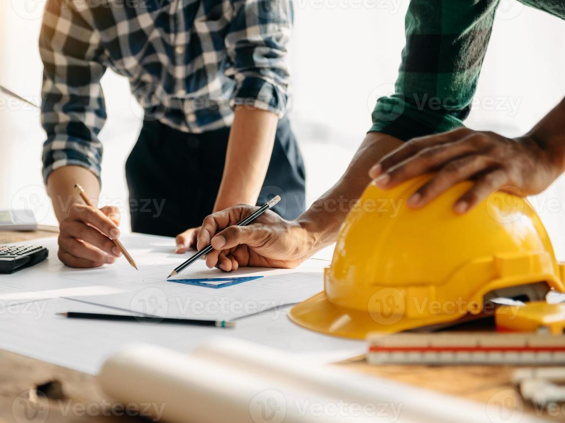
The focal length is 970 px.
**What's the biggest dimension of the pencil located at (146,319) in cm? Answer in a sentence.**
Judging from the image, the pencil located at (146,319) is about 18.7 cm long.

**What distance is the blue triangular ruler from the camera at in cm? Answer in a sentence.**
Relative to the camera, the blue triangular ruler sits at a depth of 121.3 cm.

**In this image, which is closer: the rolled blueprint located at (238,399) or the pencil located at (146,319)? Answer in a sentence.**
The nearer to the camera, of the rolled blueprint located at (238,399) and the pencil located at (146,319), is the rolled blueprint.

